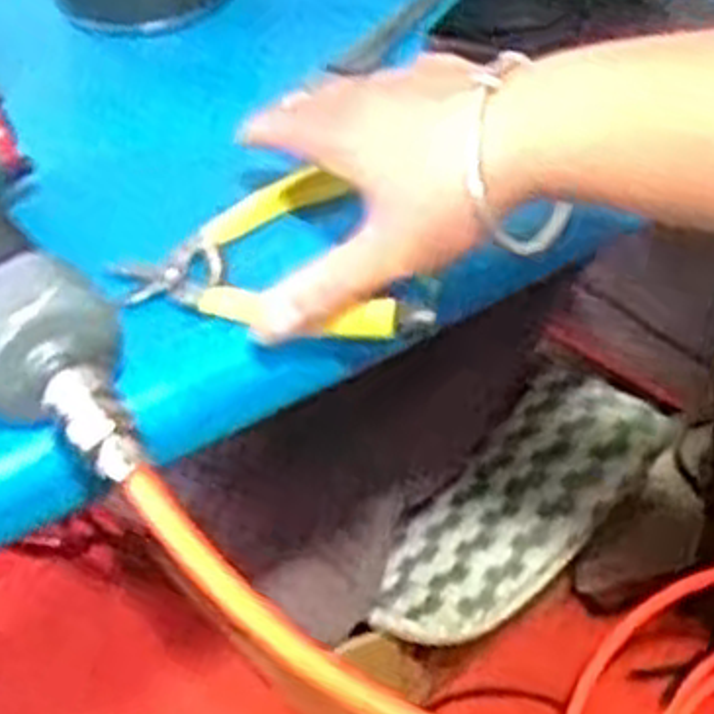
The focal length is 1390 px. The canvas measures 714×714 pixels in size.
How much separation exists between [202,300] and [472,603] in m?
0.414

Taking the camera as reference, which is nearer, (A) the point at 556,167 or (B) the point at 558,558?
(A) the point at 556,167

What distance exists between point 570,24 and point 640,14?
0.049 m

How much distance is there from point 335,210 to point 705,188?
19.4 cm

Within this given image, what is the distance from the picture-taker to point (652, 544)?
1.072 m

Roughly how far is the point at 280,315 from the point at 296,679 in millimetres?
583

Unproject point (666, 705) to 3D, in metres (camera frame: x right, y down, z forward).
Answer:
(0.221, 0.249, 0.987)

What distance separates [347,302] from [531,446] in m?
0.497

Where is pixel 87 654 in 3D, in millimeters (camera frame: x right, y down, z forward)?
(-206, 228, 1081)

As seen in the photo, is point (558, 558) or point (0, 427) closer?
point (0, 427)

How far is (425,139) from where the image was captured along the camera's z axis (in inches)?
19.03

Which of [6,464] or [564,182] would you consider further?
[6,464]

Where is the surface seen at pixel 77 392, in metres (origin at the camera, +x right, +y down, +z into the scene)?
(-0.092, 0.012, 0.463)

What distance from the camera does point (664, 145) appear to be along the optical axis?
43.1cm

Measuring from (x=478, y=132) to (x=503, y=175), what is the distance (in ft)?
0.065

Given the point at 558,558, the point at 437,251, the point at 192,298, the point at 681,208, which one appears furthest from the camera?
the point at 558,558

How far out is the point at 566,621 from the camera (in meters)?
1.045

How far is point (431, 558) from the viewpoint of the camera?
922 mm

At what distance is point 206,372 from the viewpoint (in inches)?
21.17

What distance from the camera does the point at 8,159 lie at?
0.598m

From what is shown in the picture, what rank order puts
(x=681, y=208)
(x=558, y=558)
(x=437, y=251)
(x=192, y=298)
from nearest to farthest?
1. (x=681, y=208)
2. (x=437, y=251)
3. (x=192, y=298)
4. (x=558, y=558)

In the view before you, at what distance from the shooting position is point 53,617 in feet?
3.647

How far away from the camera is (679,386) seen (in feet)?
3.985
